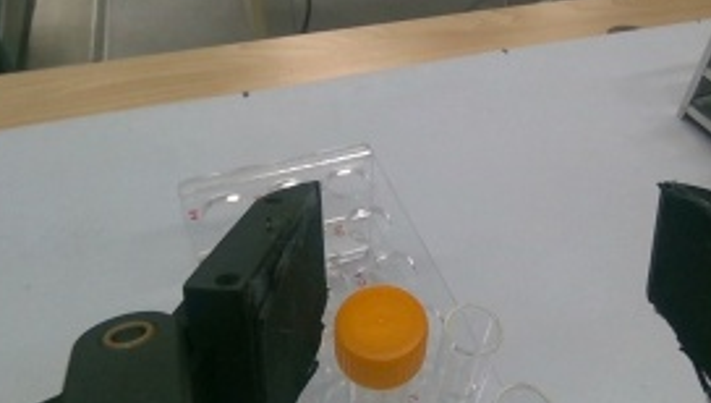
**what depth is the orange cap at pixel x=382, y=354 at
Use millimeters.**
Around 119 mm.

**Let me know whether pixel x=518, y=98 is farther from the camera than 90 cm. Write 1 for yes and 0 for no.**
0

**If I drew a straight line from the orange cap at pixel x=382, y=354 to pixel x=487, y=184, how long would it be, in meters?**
About 0.228 m.

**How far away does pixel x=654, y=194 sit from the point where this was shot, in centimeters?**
Roughly 32.1 cm.

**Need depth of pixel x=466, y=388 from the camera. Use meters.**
Maybe 0.168 m.

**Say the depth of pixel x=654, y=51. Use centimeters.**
Approximately 43.3 cm.

